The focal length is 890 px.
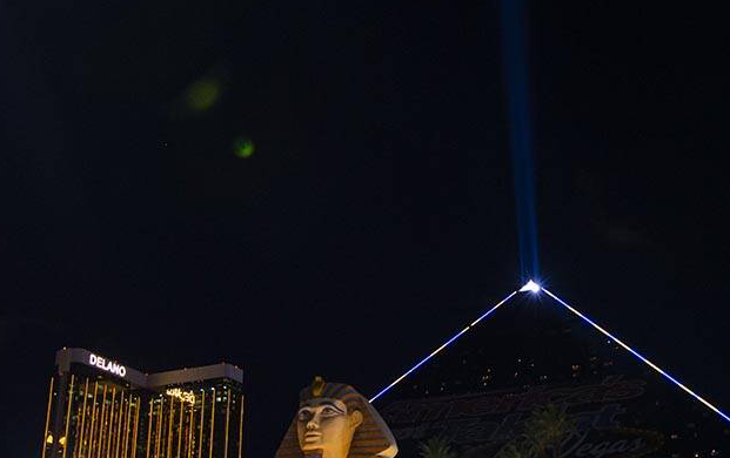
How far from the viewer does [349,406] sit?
53.3 metres

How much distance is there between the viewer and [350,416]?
2089 inches

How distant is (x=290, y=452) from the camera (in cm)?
5309

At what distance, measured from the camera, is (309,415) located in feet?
169

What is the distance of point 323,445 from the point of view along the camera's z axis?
5088 cm

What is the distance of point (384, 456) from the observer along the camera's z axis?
174ft
